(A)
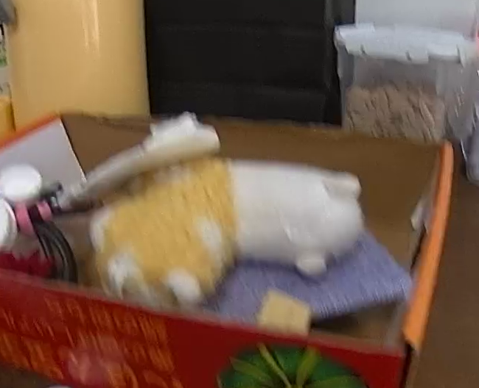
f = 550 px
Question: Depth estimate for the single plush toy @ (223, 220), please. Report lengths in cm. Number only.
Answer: 25.6

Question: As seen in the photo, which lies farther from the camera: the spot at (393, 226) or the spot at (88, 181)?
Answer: spot at (393, 226)

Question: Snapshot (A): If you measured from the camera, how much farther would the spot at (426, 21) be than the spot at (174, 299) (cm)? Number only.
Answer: 34.9

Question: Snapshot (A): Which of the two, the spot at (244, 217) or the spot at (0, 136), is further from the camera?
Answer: spot at (0, 136)

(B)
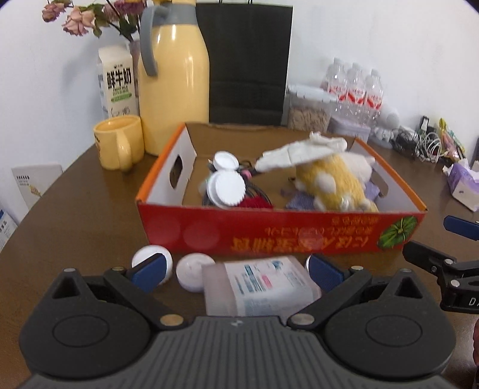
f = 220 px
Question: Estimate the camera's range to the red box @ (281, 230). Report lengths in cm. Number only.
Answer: 20.4

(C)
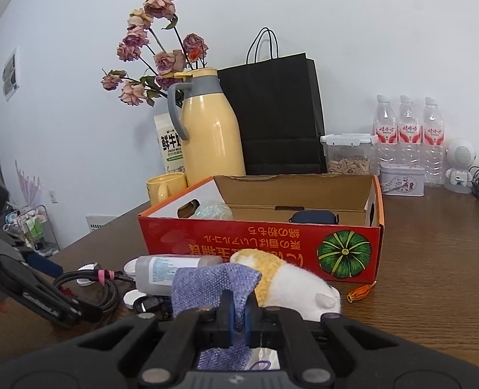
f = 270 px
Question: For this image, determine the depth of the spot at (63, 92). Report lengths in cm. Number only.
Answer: 114.1

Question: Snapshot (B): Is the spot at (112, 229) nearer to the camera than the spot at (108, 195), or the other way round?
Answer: spot at (112, 229)

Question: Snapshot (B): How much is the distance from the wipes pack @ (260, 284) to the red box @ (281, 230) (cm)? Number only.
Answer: 6.8

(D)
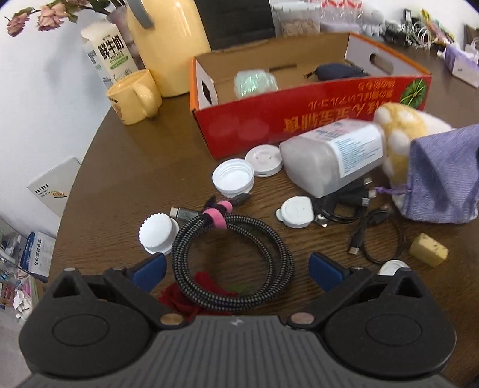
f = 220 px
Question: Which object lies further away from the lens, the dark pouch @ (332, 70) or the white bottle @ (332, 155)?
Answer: dark pouch

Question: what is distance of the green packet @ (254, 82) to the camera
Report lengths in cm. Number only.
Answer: 25.4

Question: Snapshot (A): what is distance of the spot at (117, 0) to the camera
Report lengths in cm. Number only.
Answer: 47.2

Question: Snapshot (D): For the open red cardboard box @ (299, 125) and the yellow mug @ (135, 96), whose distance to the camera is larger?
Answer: yellow mug

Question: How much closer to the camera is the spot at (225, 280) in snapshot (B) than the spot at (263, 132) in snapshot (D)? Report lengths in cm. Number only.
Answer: 7.7

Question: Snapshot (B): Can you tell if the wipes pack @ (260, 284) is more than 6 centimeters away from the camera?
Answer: Yes.

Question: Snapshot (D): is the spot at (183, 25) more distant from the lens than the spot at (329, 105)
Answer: Yes.

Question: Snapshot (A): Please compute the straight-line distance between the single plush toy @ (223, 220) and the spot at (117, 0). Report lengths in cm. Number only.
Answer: 30.7

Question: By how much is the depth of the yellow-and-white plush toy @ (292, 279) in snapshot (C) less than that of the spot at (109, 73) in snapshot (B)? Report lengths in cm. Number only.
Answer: 13.8

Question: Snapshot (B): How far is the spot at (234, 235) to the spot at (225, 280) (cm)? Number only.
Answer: 5.8

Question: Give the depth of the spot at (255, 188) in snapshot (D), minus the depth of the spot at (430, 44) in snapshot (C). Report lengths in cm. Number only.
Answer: -26.8

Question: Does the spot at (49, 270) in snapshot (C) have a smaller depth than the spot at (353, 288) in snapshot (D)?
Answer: No.

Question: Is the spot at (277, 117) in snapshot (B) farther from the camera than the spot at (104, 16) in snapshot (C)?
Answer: No.

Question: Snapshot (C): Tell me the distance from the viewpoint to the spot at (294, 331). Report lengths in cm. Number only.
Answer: 7.4

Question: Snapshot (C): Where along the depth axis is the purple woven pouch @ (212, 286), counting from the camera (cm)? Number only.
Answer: 14.0

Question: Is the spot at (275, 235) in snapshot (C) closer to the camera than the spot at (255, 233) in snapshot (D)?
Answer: No.

